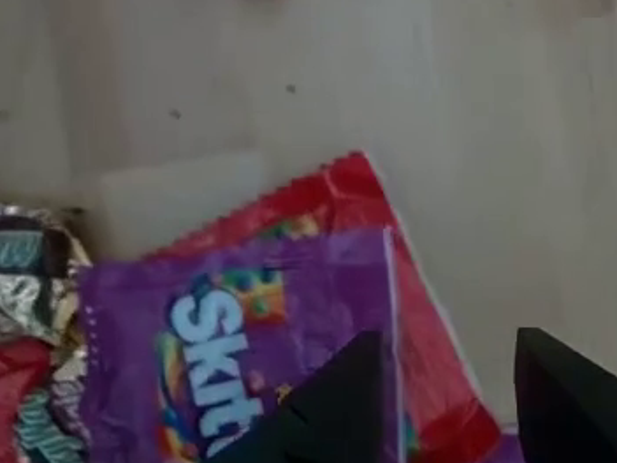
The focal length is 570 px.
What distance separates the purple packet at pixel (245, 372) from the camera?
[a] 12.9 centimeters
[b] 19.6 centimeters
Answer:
[a] 12.9 centimeters
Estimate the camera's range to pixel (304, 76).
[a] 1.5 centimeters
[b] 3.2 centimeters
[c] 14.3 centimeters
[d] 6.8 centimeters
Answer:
[c] 14.3 centimeters
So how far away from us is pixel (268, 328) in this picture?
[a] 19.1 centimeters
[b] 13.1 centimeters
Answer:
[b] 13.1 centimeters
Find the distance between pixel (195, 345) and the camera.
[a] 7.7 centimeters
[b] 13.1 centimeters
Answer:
[b] 13.1 centimeters
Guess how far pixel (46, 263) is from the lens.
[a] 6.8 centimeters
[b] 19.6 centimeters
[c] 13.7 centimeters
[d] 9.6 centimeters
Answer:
[c] 13.7 centimeters
